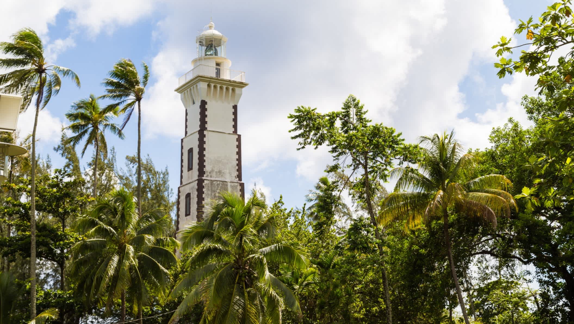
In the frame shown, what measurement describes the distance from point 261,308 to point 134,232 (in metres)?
7.46

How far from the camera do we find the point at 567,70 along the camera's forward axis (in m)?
8.73

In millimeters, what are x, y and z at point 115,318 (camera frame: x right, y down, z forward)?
(-8447, 7742, 30109)

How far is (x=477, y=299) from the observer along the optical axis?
2716 cm

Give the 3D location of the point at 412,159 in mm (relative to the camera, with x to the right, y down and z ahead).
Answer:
(5148, -95, 25094)

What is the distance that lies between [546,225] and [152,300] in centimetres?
1650

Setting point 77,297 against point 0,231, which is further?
point 0,231

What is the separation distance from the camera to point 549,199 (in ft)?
28.9

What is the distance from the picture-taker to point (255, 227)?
2131cm

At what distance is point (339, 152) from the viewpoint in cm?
2550

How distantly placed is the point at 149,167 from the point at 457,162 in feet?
101

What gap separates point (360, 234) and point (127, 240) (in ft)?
30.7

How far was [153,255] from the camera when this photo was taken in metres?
25.1

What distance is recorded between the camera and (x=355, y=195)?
2867 centimetres

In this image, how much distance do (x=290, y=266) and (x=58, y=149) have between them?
29.1 m

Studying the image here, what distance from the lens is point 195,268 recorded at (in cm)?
2069

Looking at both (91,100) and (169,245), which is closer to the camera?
(169,245)

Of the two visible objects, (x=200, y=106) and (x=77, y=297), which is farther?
(x=200, y=106)

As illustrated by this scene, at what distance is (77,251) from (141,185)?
27.2 meters

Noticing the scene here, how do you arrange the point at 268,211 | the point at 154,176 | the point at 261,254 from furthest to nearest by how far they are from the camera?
the point at 154,176 → the point at 268,211 → the point at 261,254

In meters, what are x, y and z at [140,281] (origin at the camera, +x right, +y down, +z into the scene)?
(-5.79, 4.72, 24.12)

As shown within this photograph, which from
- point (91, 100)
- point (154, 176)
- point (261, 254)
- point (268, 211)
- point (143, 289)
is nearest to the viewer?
point (261, 254)

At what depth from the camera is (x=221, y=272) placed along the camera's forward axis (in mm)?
19484
